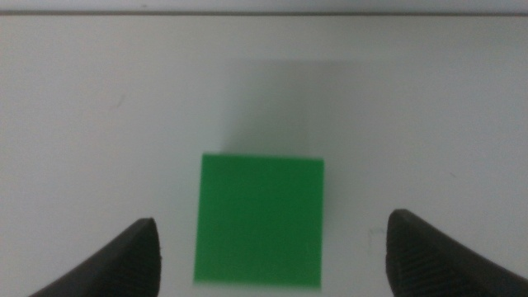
Given the gripper's current pointing direction, how far ahead of the fingertips is the green cube seen at column 260, row 219?
1.2in.
